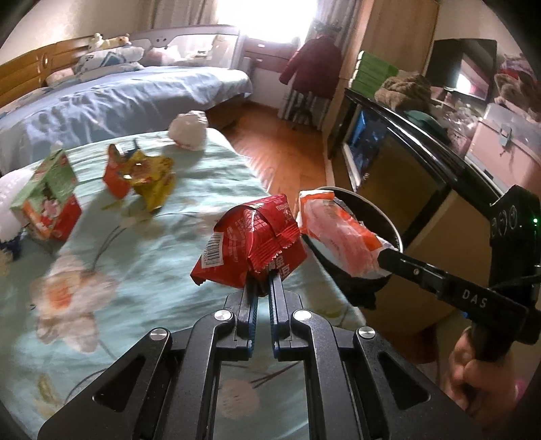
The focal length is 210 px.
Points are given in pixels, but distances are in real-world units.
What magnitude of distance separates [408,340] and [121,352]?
961 millimetres

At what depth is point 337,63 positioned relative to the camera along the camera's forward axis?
4.924 ft

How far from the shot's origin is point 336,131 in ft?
4.099

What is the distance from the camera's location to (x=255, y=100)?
2352 millimetres

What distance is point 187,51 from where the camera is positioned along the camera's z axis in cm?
144.8

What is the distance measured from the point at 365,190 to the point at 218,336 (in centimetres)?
68.5

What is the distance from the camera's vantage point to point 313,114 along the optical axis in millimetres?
2170

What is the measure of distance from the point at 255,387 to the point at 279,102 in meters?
2.728

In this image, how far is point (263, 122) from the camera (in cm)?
200.8

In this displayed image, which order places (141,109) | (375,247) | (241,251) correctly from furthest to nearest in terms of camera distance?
(141,109)
(375,247)
(241,251)

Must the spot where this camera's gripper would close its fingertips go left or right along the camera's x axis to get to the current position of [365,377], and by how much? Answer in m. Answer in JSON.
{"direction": "right", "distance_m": 0.034}

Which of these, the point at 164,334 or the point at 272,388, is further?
the point at 272,388

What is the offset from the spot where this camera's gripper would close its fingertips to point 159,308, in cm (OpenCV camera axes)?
(-7.9, 3.2, 0.9)

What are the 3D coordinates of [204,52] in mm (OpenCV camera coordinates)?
(-525, -1584, 1408)

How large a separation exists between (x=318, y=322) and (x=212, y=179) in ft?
0.781

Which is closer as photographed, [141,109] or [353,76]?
[141,109]

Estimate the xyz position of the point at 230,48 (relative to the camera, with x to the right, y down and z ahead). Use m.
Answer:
(-0.277, -1.552, 1.368)

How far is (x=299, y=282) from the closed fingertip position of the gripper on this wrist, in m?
0.069

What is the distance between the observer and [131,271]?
15.4cm

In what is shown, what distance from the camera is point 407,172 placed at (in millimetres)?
403

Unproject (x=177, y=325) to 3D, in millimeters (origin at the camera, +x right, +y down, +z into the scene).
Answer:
(-63, 77, 133)

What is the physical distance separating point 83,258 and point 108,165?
127 millimetres

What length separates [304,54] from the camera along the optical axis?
148.7 centimetres

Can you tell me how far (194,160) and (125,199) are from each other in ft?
0.396

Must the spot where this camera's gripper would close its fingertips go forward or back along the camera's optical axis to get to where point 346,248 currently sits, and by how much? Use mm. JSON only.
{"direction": "forward", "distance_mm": 40}

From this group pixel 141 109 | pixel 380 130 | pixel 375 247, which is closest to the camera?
pixel 375 247

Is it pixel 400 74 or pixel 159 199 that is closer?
pixel 159 199
